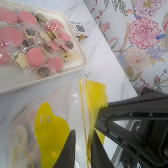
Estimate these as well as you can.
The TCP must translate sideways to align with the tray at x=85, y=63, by 0.3 in to the right.
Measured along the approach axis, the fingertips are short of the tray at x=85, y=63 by 11.2 in.
